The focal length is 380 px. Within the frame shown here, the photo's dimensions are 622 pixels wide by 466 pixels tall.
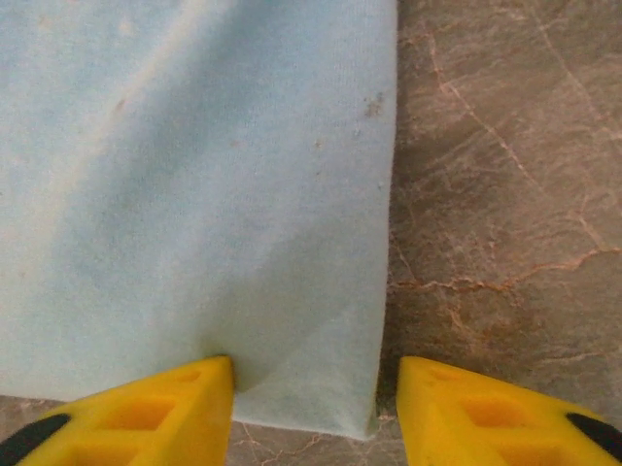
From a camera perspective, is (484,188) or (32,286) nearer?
(484,188)

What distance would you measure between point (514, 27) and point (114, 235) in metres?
0.109

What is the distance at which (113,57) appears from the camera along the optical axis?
10.1cm

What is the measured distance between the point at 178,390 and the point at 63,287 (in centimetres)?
6.4

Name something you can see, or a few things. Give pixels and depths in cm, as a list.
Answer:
- sky-blue t-shirt (194, 194): 9.7 cm

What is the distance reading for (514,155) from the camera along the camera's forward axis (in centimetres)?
7.9

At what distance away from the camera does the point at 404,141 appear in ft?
0.280

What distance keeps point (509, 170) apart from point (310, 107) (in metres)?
0.045

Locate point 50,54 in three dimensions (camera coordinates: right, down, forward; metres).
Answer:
(-0.075, -0.050, 0.107)

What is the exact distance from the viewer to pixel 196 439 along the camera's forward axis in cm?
6.7

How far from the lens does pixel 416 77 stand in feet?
0.272

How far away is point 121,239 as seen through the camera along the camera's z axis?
0.341 ft

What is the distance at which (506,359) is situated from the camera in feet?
0.279

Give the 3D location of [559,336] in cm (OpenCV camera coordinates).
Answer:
(5.3, 2.3, 8.1)

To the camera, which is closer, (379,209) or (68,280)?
(379,209)

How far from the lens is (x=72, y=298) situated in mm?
111

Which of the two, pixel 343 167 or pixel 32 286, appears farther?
pixel 32 286

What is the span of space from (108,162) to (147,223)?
19mm
